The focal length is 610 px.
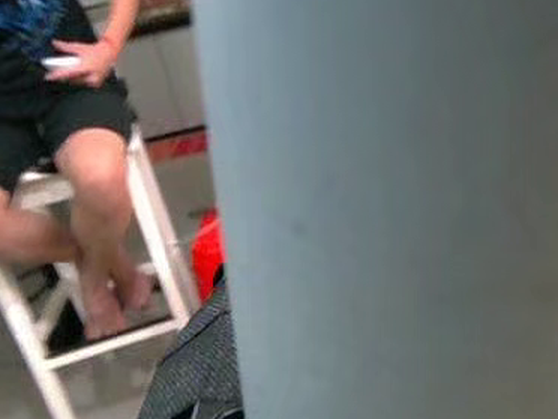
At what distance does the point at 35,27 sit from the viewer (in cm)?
119.8

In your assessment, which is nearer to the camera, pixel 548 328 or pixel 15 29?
pixel 548 328

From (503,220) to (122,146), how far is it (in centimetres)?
126.9

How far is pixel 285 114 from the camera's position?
0.045 metres

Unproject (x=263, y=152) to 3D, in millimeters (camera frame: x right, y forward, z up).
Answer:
(-1, 48, 4)

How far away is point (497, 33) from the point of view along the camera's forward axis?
3.5 cm

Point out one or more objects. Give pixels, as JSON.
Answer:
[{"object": "person", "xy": [12, 93]}]

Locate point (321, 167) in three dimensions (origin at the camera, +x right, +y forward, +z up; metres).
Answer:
(0.003, 0.044, 0.003)

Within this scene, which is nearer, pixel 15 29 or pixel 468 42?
pixel 468 42

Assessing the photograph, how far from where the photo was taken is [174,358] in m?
0.080

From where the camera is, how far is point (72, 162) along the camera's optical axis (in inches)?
48.01

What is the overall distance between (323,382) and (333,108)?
25 mm

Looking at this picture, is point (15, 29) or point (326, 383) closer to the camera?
point (326, 383)

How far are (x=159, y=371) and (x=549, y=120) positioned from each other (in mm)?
59

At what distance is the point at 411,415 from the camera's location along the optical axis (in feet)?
0.170

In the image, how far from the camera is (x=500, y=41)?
0.035 metres

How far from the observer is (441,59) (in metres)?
0.037
